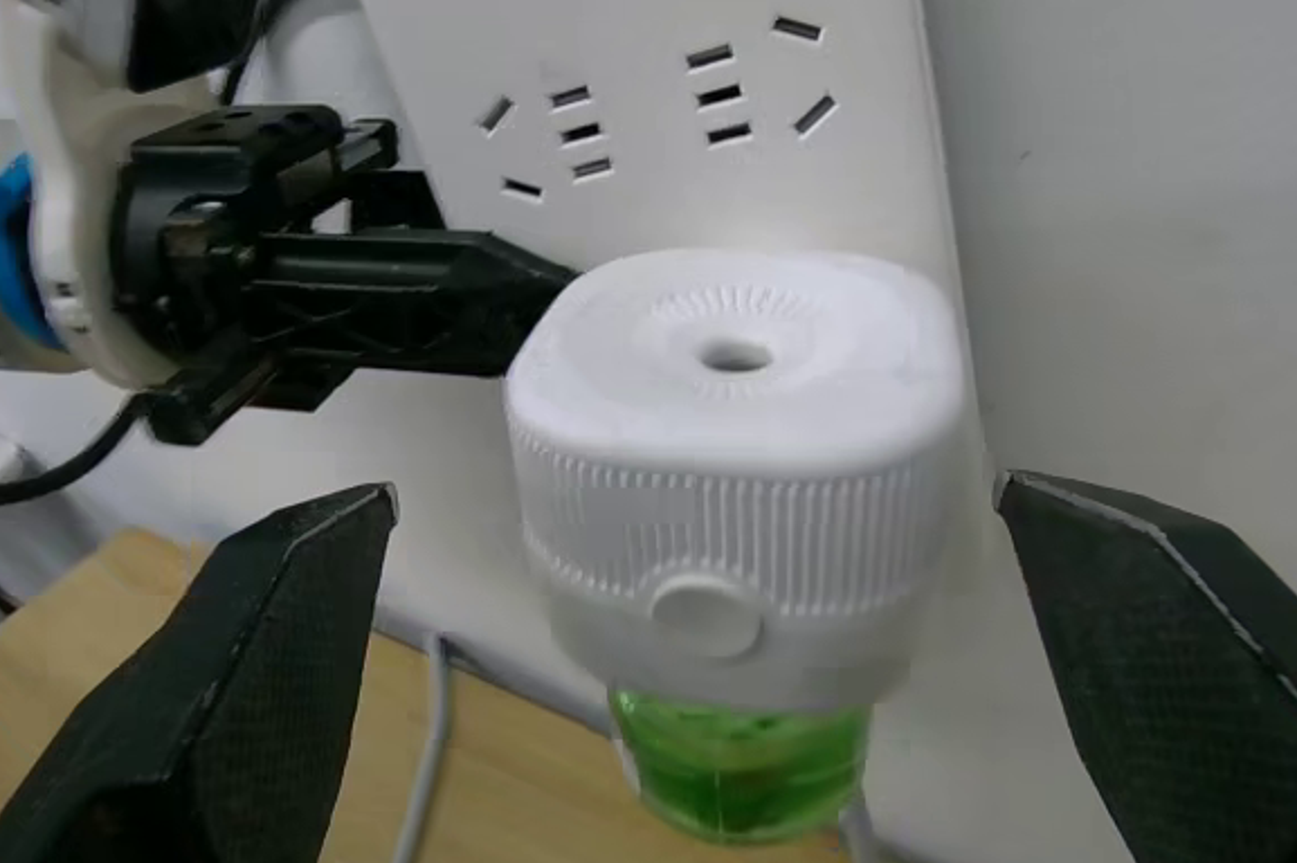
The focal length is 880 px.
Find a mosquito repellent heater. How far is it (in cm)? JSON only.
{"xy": [733, 466], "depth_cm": 9.0}
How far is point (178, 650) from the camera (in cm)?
6.9
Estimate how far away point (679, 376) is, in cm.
10.5
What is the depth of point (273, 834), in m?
0.069
